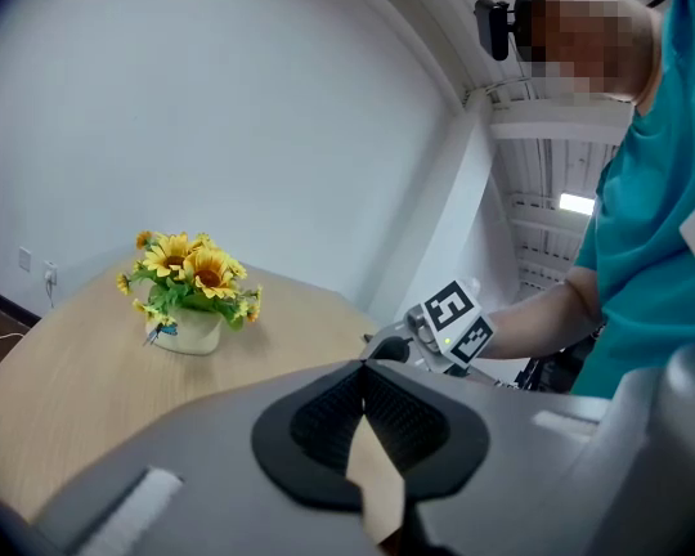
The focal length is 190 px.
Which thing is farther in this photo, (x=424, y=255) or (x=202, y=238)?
(x=424, y=255)

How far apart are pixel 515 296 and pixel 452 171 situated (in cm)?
452.4

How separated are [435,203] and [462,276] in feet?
4.35

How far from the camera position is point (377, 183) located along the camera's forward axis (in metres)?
1.11

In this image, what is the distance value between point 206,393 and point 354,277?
108.2cm

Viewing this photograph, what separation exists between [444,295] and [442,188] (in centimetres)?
131.0

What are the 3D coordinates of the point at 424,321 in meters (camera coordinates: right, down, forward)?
(0.097, 0.056, 0.234)

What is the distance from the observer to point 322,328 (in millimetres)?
598

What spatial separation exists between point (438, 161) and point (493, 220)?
62.37 inches

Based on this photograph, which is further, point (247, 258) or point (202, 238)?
point (247, 258)

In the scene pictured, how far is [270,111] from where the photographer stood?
2.238 feet

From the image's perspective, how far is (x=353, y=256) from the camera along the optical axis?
1.19 metres

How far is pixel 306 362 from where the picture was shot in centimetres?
39.6

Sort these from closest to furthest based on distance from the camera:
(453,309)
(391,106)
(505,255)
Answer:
(453,309) < (391,106) < (505,255)

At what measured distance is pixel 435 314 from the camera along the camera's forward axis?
0.714 ft

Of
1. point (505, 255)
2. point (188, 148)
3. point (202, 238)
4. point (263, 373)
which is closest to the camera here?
point (202, 238)

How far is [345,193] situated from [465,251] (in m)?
1.70

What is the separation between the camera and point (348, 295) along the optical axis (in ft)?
4.16

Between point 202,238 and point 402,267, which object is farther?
point 402,267

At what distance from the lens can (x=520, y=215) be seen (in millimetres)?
2236

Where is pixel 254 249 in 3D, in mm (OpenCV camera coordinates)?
(-446, -136, 873)

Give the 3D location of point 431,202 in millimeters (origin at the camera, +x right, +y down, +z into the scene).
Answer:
(599, -535, 1253)

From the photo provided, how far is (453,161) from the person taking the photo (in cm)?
118.3
